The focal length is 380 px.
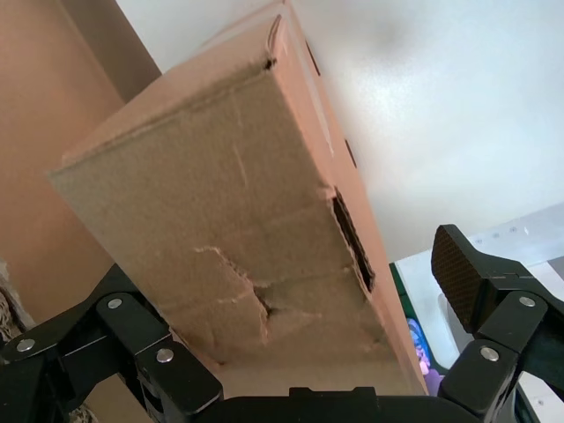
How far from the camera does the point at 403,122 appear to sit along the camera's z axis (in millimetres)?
314

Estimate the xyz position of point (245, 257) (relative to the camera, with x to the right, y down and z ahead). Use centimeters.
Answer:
(-0.8, 1.0, 8.7)

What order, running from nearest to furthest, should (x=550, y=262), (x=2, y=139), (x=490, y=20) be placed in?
(x=2, y=139)
(x=490, y=20)
(x=550, y=262)

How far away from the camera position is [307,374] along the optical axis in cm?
10.8

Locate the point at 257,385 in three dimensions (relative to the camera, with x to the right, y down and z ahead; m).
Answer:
(-0.007, 0.051, 0.111)

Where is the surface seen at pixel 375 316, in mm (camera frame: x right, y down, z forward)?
(23, 26, 95)

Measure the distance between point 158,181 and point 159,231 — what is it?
0.01 meters

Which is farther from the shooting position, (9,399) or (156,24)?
(156,24)

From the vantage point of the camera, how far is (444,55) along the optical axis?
0.941 ft

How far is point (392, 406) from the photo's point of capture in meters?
0.07

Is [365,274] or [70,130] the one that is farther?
[70,130]

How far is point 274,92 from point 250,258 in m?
0.04

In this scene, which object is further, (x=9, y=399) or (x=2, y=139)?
(x=2, y=139)

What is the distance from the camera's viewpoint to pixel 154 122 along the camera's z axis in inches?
2.79

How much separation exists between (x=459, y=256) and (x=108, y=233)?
4.46 inches

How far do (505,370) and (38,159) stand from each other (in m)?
0.24

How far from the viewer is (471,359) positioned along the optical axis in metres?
0.08

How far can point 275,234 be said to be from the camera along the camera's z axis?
0.272ft

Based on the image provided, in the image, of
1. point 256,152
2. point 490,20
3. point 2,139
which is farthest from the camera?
point 490,20

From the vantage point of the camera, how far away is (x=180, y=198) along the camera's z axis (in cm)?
7.9

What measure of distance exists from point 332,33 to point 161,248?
0.813 ft

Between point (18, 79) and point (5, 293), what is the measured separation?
0.13m

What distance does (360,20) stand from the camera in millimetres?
276
